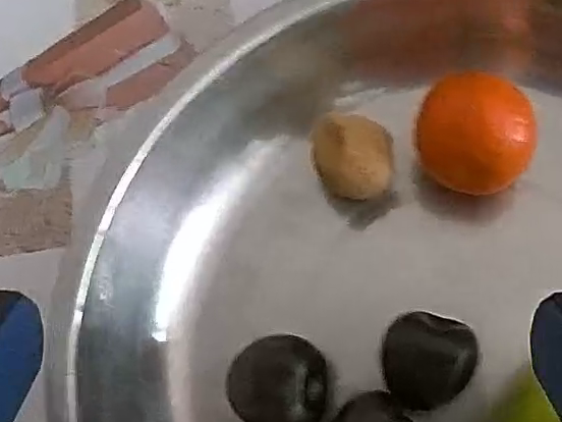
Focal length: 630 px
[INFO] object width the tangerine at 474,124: 3.6 cm.
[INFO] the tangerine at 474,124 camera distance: 16.8 cm.
